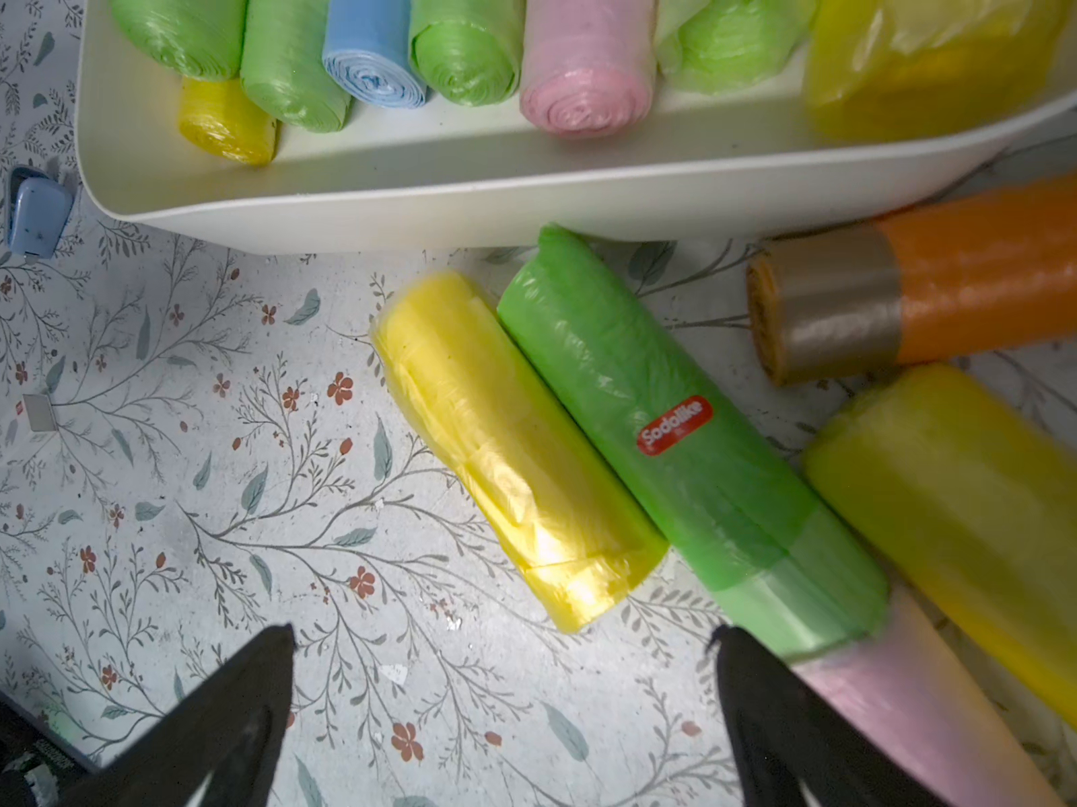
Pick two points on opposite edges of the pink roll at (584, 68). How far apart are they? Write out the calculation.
Physical size ≈ 4.7 cm
Edge pixels: (524, 68), (655, 68)
Size in the image = 655 - 524 = 131 px
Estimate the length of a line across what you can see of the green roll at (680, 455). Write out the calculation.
Physical size ≈ 4.2 cm
Edge pixels: (635, 497), (734, 407)
Size in the image = sqrt((734 - 635)^2 + (497 - 407)^2) = 134 px
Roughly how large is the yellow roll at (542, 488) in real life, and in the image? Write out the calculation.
Physical size ≈ 12.7 cm
Edge pixels: (402, 296), (622, 598)
Size in the image = sqrt((622 - 402)^2 + (598 - 296)^2) = 374 px
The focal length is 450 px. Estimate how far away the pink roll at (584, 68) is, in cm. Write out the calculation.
Distance from the camera = focal length * physical size / size in the image = 450 * 4.7 / 131 = 16.1 cm
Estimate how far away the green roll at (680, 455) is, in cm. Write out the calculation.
Distance from the camera = focal length * physical size / size in the image = 450 * 4.2 / 134 = 14.1 cm
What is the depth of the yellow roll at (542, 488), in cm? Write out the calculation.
Distance from the camera = focal length * physical size / size in the image = 450 * 12.7 / 374 = 15.3 cm
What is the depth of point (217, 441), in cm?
28.0
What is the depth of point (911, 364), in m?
0.132
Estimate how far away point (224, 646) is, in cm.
27.2
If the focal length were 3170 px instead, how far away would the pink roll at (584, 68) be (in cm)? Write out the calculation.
Distance from the camera = focal length * physical size / size in the image = 3170 * 4.7 / 131 = 113.7 cm
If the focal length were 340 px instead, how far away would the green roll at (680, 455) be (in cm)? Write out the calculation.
Distance from the camera = focal length * physical size / size in the image = 340 * 4.2 / 134 = 10.7 cm
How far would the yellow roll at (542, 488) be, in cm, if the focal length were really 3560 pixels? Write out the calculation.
Distance from the camera = focal length * physical size / size in the image = 3560 * 12.7 / 374 = 120.9 cm
